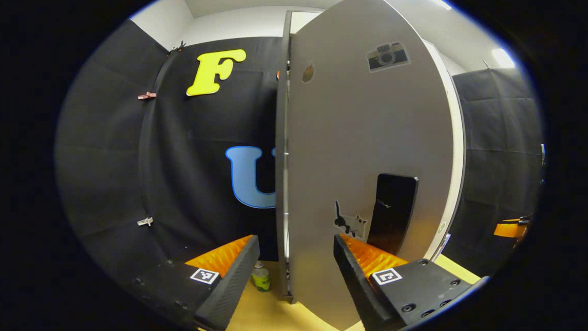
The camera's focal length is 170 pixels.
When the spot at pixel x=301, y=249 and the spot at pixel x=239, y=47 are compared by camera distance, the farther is the spot at pixel x=239, y=47.
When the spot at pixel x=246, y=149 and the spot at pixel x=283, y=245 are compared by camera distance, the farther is the spot at pixel x=246, y=149.
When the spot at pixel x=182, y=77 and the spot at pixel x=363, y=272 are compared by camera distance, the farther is the spot at pixel x=182, y=77.
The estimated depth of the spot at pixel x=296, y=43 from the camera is 258mm.
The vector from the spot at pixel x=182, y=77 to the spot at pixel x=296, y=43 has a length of 688mm.
